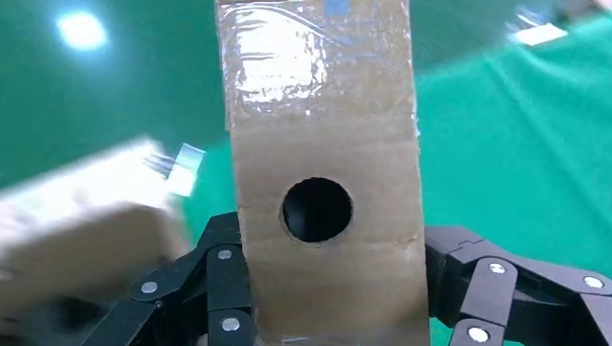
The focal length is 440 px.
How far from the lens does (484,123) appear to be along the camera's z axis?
2.357ft

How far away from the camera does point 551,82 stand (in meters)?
0.759

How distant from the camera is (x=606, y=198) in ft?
2.291

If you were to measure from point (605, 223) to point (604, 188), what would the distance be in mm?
57

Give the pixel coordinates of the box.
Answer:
(320, 127)

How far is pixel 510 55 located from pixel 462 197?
0.903 ft

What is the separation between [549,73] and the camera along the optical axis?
76.4cm

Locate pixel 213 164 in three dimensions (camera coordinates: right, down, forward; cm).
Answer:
(-13.8, -1.2, 64.6)

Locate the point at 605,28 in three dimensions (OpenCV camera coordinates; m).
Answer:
(0.525, -0.253, 0.812)

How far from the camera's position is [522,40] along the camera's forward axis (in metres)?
0.782

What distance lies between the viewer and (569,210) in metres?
0.684

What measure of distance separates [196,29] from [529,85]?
21.75 inches

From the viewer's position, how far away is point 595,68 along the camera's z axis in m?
0.780

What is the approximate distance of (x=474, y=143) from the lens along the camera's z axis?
27.76 inches

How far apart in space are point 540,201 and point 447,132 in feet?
0.571
